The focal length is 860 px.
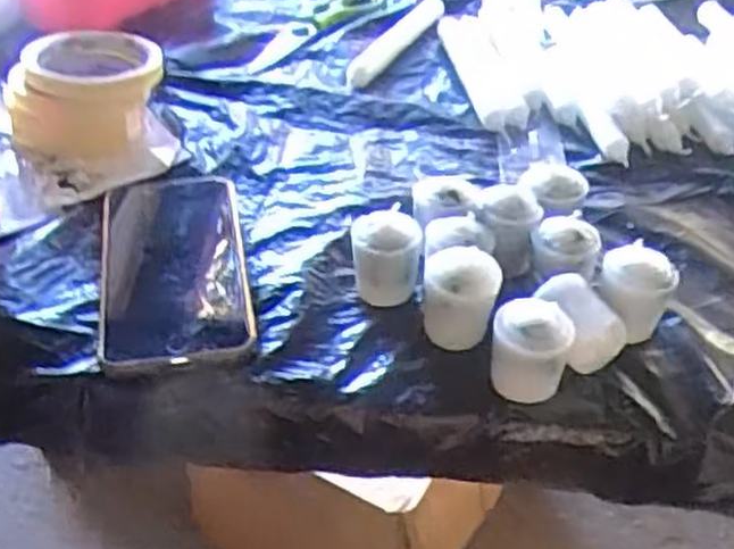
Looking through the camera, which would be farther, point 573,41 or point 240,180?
point 573,41

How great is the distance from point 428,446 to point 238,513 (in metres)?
0.635

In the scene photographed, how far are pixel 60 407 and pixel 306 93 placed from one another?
0.990ft

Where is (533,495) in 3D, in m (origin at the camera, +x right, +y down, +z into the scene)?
(0.229, 0.303, 1.189)

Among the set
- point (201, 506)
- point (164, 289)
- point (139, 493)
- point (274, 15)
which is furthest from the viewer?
point (139, 493)

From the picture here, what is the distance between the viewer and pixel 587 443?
16.84 inches

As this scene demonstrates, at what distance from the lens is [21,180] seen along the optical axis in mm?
550

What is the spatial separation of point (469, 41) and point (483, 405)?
0.413m

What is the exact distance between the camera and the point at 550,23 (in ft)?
2.370

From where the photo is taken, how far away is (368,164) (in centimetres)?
58.5

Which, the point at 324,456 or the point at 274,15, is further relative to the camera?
the point at 274,15

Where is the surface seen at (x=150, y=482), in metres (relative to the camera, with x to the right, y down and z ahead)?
(-0.288, 0.276, 1.162)

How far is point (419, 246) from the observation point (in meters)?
0.466

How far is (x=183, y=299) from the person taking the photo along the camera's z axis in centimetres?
47.3

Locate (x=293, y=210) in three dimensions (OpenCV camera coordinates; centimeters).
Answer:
(-4.5, -3.9, 53.6)

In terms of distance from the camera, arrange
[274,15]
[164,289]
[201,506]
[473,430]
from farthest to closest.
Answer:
1. [201,506]
2. [274,15]
3. [164,289]
4. [473,430]

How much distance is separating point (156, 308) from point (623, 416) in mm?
250

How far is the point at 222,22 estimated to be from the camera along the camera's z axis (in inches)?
28.32

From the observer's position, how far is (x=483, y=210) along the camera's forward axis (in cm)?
48.6

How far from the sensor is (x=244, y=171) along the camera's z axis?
0.564m

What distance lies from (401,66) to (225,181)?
0.210 metres

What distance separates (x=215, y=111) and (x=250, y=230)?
5.31 inches

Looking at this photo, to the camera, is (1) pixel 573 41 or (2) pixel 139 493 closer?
(1) pixel 573 41
